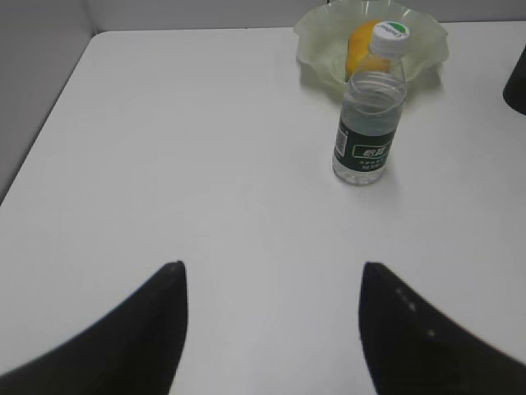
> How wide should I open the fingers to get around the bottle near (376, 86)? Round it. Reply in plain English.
I'd put it at 0.05 m.
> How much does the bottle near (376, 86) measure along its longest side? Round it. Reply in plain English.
Estimated 0.17 m.
